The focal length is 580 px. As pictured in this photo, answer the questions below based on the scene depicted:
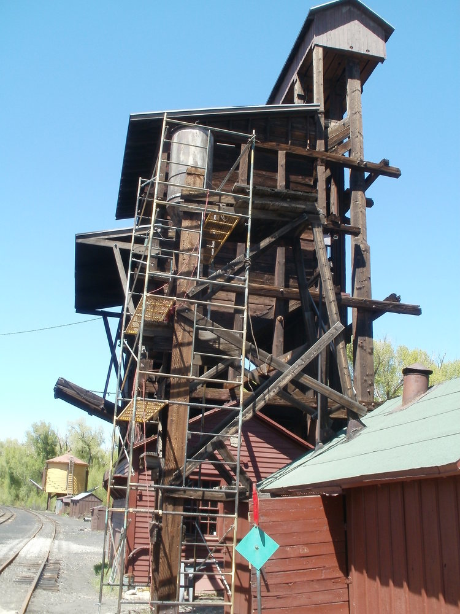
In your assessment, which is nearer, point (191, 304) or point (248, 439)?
point (191, 304)

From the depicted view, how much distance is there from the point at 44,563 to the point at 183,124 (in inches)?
598

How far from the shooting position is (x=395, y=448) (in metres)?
7.11

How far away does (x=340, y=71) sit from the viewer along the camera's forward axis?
16938 millimetres

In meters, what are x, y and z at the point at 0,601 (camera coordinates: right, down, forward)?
(-5.08, 6.50, 12.77)

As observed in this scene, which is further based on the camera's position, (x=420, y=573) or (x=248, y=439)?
(x=248, y=439)

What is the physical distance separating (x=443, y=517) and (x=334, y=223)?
920 cm

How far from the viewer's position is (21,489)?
77.1 metres

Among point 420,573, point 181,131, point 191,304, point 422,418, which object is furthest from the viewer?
point 181,131

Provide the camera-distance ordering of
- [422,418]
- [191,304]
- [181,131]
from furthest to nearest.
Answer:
[181,131] → [191,304] → [422,418]

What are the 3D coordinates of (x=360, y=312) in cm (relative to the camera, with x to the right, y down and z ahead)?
(305, 14, 1346)

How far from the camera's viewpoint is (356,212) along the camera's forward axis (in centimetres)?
1428

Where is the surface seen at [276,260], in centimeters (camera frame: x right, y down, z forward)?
(119, -119, 1480)

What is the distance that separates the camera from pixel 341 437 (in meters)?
10.8

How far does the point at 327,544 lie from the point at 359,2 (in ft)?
47.3

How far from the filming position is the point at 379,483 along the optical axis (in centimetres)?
721

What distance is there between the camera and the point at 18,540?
2850cm

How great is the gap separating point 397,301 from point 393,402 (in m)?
3.46

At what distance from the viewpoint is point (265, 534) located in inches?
280

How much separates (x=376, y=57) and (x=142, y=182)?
24.0 ft

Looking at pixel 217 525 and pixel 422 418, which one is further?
pixel 217 525

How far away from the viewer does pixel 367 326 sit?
13.5m

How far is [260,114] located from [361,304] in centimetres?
514
